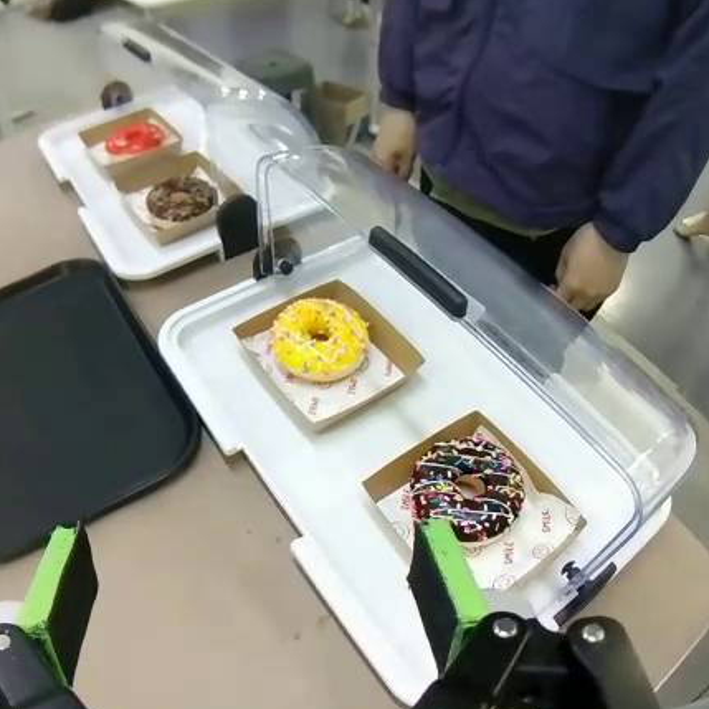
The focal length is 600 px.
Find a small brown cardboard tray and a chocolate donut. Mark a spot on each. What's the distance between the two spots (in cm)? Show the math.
Small brown cardboard tray: pixel (319, 405), depth ≈ 54.0 cm
Chocolate donut: pixel (180, 199), depth ≈ 75.0 cm
Gap in the image plane ≈ 29.5 cm
Depth gap = 75.0 − 54.0 = 21.0 cm
Distance = √(gap in the image plane² + depth gap²) = √(29.5² + 21.0²) = 36.2 cm
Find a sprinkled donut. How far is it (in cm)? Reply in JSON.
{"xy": [478, 463], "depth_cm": 46.5}
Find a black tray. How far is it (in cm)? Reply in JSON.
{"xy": [55, 417], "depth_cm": 58.1}
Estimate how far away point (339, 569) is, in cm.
44.8
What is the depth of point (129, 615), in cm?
46.2
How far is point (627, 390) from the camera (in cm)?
42.3
